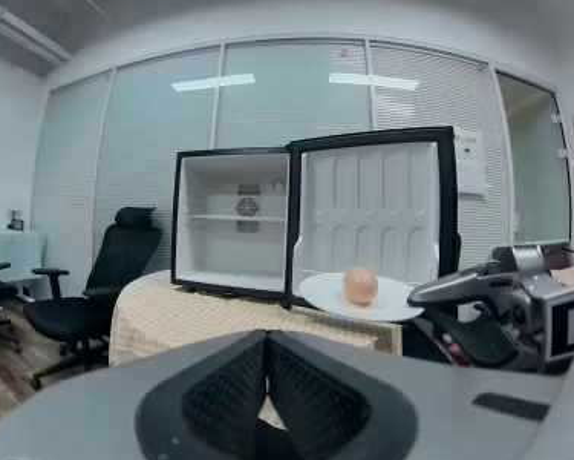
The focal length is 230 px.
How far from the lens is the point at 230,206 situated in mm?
911

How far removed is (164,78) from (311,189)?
1.776 meters

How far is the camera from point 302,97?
1.446 metres

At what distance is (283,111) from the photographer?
145.5cm

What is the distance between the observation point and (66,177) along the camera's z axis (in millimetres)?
1585

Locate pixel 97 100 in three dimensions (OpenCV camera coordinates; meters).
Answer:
(-1.751, -1.216, 1.553)

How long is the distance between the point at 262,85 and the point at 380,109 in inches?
32.78

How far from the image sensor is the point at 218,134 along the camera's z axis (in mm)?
1482

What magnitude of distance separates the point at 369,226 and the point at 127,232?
4.934 ft

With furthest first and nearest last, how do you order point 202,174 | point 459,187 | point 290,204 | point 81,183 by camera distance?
point 81,183
point 459,187
point 202,174
point 290,204

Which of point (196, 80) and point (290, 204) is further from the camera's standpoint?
point (196, 80)

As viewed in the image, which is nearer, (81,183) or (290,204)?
(290,204)

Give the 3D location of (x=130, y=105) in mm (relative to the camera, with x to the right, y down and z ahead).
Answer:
(-1293, -1055, 1526)

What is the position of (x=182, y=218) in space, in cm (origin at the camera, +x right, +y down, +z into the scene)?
(-35.5, -3.8, 73.9)

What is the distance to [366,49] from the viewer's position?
1408mm

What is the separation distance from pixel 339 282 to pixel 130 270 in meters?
1.394

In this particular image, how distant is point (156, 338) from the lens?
417 millimetres

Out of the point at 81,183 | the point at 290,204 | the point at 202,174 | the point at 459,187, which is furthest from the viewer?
the point at 81,183

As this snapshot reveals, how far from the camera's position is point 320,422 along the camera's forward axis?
0.073 metres

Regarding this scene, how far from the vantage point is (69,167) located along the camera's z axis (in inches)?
62.28

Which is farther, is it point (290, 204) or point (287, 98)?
point (287, 98)

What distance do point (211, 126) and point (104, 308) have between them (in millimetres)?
1358

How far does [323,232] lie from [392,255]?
178 millimetres
